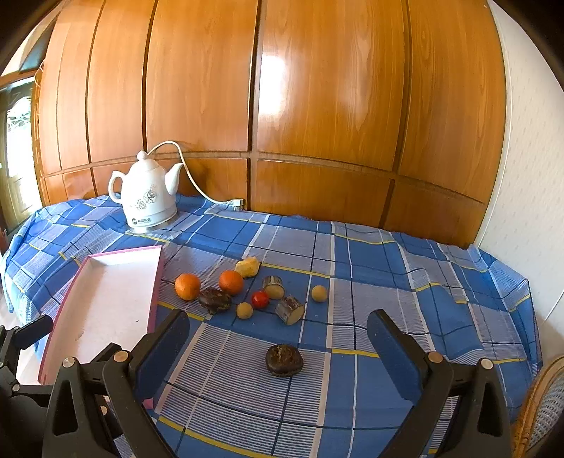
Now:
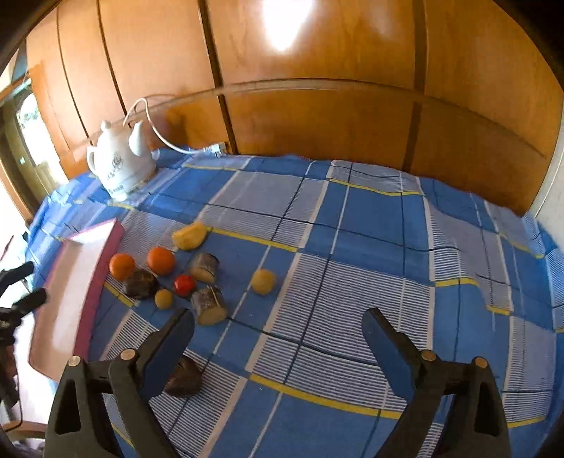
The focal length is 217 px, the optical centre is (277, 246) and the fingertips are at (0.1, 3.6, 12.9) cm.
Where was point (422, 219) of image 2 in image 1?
[399, 256]
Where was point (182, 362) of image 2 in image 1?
[280, 351]
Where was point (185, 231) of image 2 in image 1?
[245, 263]
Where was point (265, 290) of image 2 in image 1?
[322, 298]
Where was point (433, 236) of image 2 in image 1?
[408, 265]
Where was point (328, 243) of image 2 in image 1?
[348, 272]
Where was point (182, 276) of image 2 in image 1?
[259, 293]
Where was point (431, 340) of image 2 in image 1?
[423, 318]
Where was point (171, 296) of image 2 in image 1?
[251, 308]
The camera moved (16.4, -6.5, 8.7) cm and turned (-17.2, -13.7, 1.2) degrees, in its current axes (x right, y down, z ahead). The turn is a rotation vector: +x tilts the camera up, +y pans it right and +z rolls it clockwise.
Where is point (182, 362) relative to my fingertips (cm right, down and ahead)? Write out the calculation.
In image 1: (280, 351)
Lens distortion: too large to triangulate
Depth by eye ≈ 16.9 cm
Right of the camera ≈ -9.0 cm
Down from the camera ≈ 11.0 cm
From the fingertips = (right, down, depth) - fingertips = (-9.0, 11.0, 16.9) - (0.1, 3.6, 12.9) = (-9.1, 7.4, 4.0) cm
Would the fingertips close on that exact spot? no
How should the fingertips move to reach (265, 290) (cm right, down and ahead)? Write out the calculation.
In image 1: (322, 298)
Lens distortion: small
Without the rotation = (322, 298) rotated by (17.2, 13.7, -1.2) degrees = (379, 232)
Disparity in x = 379 - 265 = 114 px
Pixels from centre = 379 - 277 = 102 px
Depth = (focal length × move right - pixels from centre × move ahead) / disparity = (217 × 16.4 - 102 × 8.7) / 114 = (3558.8 - 887.4) / 114 = 2671.4 / 114 = 23.4 cm
Right of the camera = (x - centre x) × depth / focal length = (265 - 277) × 23.4 / 217 = -1.3 cm
Down from the camera = (y - centre y) × depth / focal length = (290 - 246) × 23.4 / 217 = 4.7 cm
From the fingertips = (right, down, depth) - fingertips = (-1.3, 4.7, 23.4) - (0.1, 3.6, 12.9) = (-1.4, 1.1, 10.5) cm
Would the fingertips close on that exact spot? no
